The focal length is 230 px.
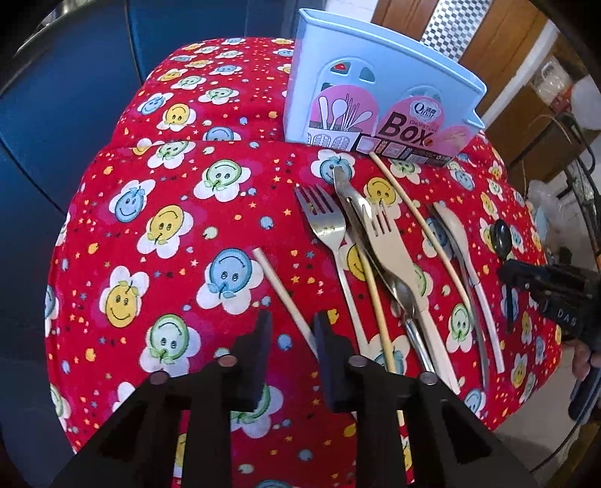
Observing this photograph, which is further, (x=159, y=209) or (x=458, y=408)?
(x=159, y=209)

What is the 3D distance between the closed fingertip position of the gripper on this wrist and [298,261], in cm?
3.4

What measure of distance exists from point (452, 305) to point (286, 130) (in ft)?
0.646

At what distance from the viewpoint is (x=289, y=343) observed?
12.3 cm

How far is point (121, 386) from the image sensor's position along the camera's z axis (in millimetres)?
94

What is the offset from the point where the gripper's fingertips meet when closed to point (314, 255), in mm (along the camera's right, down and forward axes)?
(12, -36, 13)

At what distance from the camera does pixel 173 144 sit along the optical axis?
0.160 metres

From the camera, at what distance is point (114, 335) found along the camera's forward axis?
105 mm

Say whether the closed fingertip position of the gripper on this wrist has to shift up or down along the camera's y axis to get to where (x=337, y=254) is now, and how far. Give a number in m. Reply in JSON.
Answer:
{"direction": "up", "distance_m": 0.036}

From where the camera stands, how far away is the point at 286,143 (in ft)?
0.572

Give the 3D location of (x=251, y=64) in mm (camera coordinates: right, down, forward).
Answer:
(-59, -259, 227)

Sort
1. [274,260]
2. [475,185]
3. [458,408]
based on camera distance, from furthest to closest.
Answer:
[475,185], [274,260], [458,408]

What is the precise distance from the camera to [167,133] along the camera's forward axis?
0.567 feet

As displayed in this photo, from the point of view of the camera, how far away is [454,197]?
18.6 cm

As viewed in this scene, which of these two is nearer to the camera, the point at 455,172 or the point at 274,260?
the point at 274,260

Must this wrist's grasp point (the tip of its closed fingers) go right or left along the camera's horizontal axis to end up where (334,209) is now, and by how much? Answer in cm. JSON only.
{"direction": "right", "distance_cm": 2.6}

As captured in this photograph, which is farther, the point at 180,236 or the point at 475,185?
the point at 475,185

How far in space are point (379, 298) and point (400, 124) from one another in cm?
13.7

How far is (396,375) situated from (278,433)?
8.1 cm

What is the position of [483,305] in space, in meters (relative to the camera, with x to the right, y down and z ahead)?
(0.157, 0.040, 0.143)

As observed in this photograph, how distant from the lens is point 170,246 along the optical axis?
5.15 inches

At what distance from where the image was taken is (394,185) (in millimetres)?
173

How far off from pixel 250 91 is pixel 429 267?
0.240 meters

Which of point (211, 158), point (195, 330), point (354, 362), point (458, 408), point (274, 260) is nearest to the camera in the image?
point (458, 408)

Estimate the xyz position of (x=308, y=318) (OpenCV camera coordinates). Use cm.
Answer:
(0.8, 3.5, 13.0)

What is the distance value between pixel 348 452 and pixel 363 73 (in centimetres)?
24.0

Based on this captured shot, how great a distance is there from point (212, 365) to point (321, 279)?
0.273 ft
